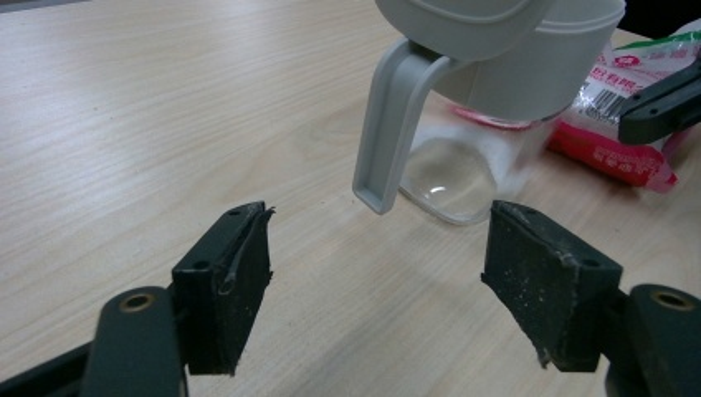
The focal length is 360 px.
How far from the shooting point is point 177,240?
0.171 metres

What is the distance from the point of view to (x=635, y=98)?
195 mm

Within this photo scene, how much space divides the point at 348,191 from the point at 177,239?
0.300 ft

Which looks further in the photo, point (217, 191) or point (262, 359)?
point (217, 191)

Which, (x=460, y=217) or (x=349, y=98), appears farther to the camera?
(x=349, y=98)

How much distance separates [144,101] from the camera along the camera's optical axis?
9.90 inches

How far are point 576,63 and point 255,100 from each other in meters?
0.204

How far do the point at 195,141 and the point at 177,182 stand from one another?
3.8 cm

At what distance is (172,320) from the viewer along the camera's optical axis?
0.060 meters

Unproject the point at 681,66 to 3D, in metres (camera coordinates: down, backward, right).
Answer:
(-0.096, -0.259, 0.240)

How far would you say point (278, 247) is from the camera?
0.174 m

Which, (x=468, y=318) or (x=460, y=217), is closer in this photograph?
(x=468, y=318)

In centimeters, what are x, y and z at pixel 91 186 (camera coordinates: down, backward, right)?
(-0.7, -19.1, -13.9)

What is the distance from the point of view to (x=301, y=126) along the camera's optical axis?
9.70 inches

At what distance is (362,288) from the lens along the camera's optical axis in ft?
0.531

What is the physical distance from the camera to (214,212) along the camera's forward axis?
18.6 centimetres

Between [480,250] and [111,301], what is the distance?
6.36 inches
